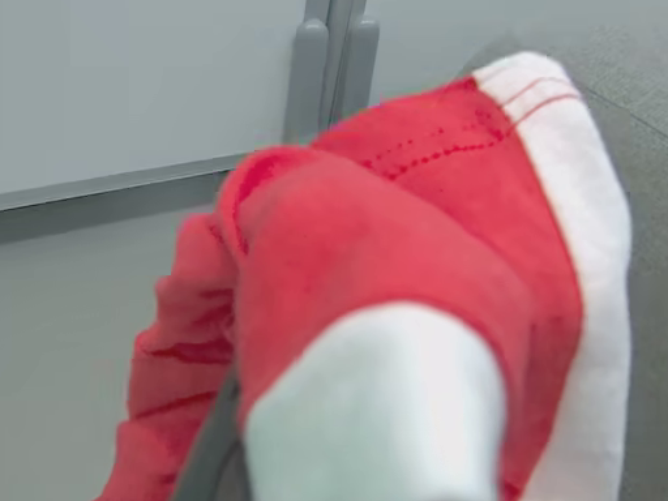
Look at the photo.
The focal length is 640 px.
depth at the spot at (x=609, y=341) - 4.2 inches
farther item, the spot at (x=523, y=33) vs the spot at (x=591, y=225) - the spot at (x=523, y=33)
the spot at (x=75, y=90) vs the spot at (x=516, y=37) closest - the spot at (x=516, y=37)
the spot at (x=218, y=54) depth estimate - 26.0 inches
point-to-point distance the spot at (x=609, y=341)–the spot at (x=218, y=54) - 24.3 inches
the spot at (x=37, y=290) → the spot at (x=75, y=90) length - 8.1 inches
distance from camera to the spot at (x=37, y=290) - 25.1 inches
